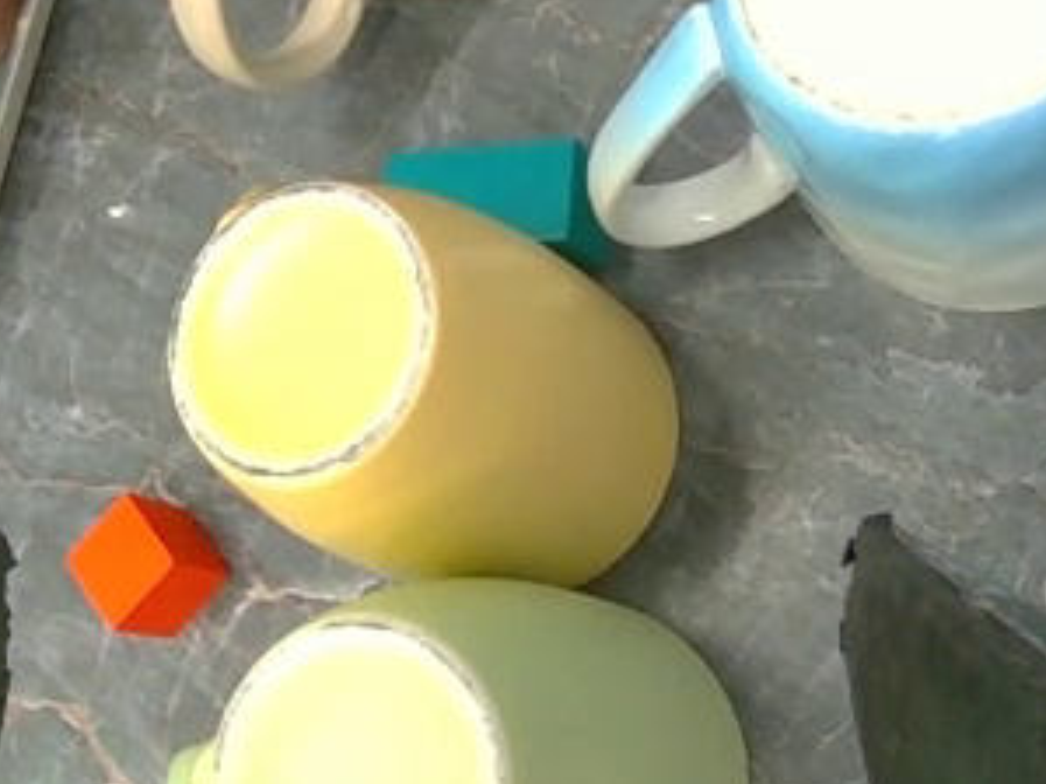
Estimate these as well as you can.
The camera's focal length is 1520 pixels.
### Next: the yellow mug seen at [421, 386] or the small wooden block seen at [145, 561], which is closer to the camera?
yellow mug

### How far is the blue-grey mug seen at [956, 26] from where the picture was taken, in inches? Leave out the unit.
9.7

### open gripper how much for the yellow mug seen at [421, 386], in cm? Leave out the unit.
7.0

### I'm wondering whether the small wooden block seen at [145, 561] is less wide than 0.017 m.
no

